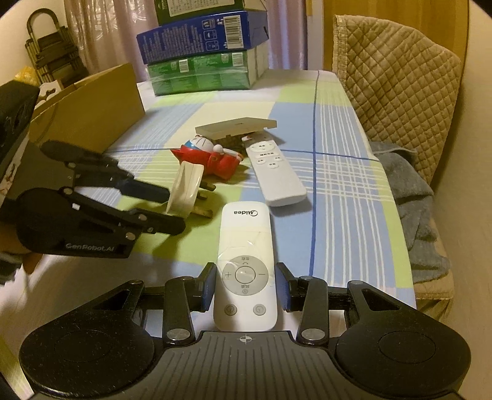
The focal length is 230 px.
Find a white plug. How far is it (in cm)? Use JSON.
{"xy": [185, 184], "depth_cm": 19.9}
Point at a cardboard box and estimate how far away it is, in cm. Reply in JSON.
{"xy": [92, 105], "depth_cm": 29.3}
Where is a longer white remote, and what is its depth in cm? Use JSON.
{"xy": [273, 172], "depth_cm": 22.8}
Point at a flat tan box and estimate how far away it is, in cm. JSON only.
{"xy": [236, 126], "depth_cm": 28.2}
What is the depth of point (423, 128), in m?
0.511
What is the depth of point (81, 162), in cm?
16.9
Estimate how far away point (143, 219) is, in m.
0.165
